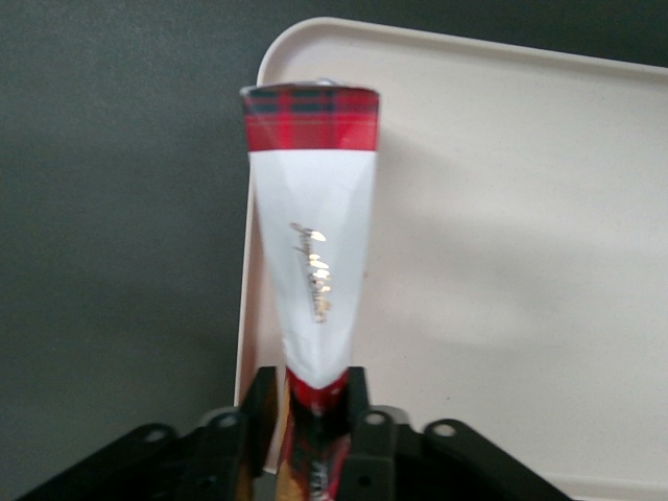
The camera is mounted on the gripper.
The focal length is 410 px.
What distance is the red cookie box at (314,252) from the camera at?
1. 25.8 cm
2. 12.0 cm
2
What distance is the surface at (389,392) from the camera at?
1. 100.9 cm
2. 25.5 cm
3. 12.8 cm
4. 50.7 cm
2
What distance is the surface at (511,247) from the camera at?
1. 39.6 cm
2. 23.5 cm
2
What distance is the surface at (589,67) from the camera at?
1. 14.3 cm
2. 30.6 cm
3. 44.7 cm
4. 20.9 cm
4
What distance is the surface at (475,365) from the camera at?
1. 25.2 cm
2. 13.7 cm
1
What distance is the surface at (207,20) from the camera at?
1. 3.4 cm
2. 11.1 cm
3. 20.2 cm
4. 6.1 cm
3
